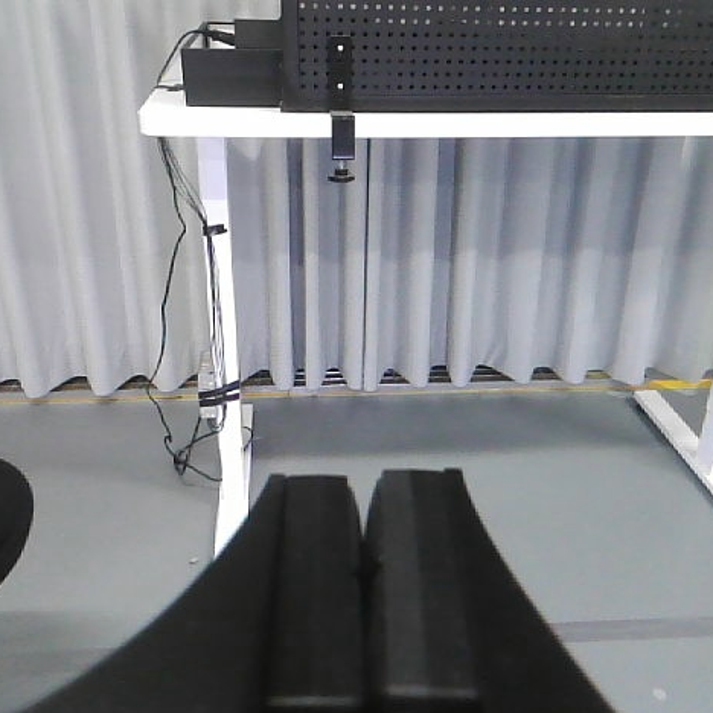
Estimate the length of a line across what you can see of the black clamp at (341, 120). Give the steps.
Physical size ≈ 18.2 cm
Opposite edges: (340, 35), (342, 181)
Size in the image = sqrt((342 - 340)^2 + (181 - 35)^2) = 146 px
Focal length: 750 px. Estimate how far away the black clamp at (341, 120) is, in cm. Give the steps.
Depth = focal length * physical size / size in the image = 750 * 18.2 / 146 = 93.5 cm
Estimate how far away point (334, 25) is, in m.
0.939
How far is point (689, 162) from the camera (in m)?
1.771
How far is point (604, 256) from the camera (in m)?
1.877
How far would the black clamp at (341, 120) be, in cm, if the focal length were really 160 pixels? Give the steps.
Depth = focal length * physical size / size in the image = 160 * 18.2 / 146 = 19.9 cm
